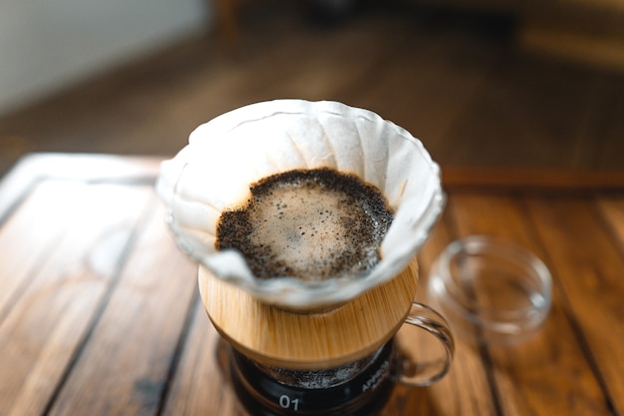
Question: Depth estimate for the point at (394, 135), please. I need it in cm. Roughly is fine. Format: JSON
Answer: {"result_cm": 34}

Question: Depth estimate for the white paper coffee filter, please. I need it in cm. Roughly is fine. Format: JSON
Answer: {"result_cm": 35}

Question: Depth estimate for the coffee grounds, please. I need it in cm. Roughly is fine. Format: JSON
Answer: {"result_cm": 34}

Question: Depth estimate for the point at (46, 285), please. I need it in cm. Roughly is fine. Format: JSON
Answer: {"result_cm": 44}

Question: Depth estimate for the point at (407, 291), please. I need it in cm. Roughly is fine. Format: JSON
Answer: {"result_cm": 34}

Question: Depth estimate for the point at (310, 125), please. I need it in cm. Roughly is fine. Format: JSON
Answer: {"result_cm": 35}

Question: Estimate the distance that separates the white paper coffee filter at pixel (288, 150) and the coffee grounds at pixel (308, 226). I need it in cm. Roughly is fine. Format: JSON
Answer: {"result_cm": 4}

